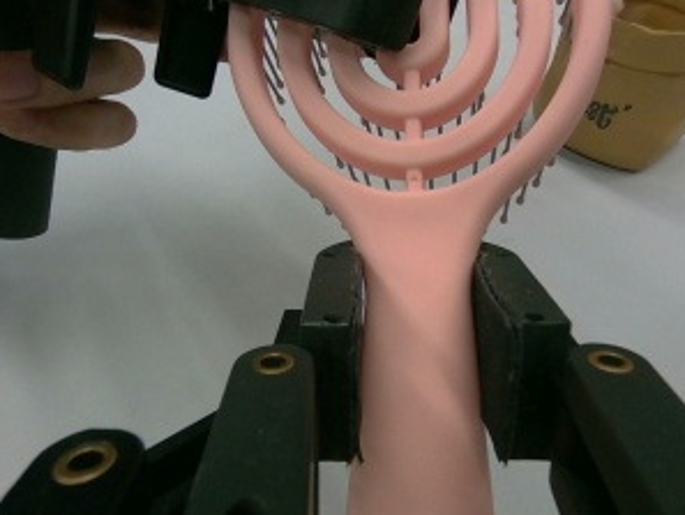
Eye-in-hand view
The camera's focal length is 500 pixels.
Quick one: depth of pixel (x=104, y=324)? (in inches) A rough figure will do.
9in

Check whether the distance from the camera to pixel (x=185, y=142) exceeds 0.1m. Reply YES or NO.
YES

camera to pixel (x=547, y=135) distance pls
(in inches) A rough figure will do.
3in

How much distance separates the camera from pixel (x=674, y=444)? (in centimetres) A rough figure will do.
5cm

